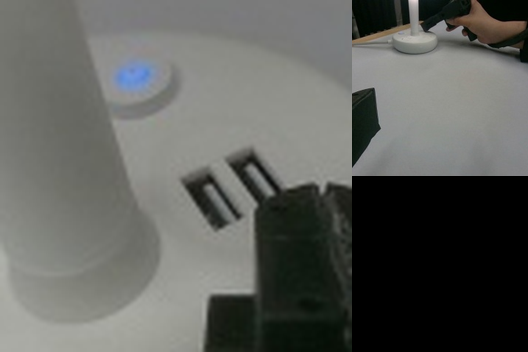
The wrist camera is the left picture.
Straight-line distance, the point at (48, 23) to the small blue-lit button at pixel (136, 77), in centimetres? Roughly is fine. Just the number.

6

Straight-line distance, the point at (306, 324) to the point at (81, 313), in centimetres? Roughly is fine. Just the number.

5

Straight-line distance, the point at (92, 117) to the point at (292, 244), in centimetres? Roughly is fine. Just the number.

3

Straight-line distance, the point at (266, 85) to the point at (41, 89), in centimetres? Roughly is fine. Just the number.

7

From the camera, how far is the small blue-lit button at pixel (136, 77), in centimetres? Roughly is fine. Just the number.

15

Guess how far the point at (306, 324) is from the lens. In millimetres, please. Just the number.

75

